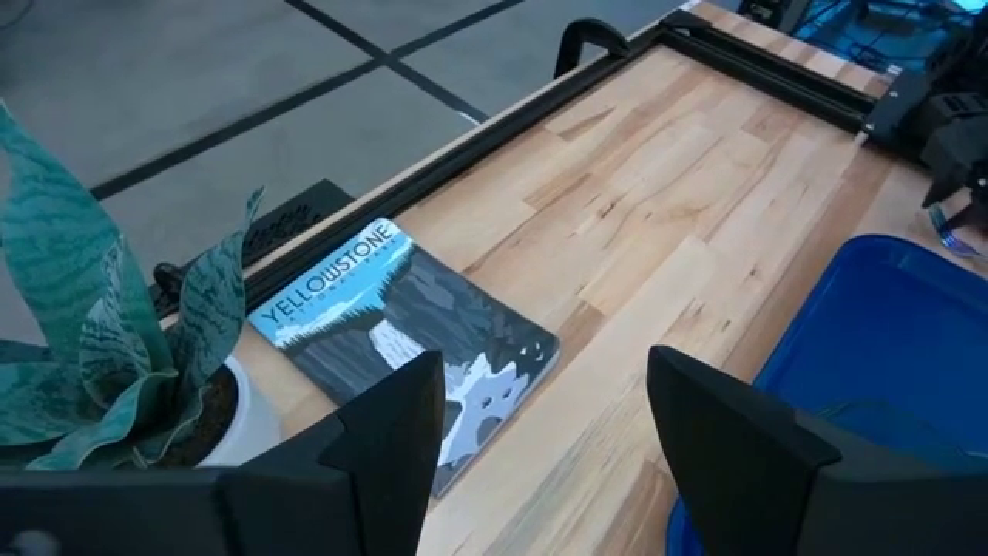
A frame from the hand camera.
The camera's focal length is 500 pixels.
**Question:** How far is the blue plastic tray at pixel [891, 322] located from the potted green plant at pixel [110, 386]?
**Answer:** Roughly 61.3 cm in a straight line.

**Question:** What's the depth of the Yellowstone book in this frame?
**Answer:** Maybe 43.4 cm.

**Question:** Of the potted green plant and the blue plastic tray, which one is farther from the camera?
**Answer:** That's the blue plastic tray.

